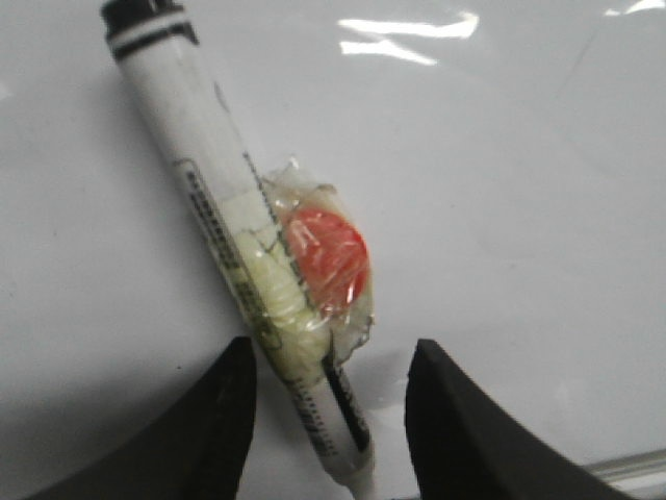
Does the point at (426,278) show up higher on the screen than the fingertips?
Yes.
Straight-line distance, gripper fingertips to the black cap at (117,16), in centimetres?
Close to 8 cm.
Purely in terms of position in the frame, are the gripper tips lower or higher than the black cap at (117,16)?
In the frame, the gripper tips appear lower than the black cap at (117,16).
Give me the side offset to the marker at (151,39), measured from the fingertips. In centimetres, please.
Best guess: 3 cm left.
